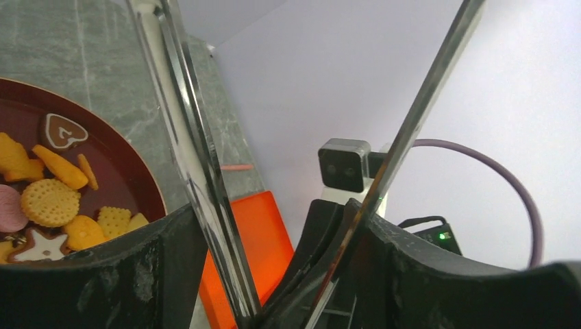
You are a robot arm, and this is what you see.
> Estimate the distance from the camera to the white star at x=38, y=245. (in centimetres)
26.1
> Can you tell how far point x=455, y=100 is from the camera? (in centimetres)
63.0
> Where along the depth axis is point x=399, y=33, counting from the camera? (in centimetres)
65.0
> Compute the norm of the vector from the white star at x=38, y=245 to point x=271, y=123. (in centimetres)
57.4
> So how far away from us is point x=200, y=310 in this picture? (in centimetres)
43.2
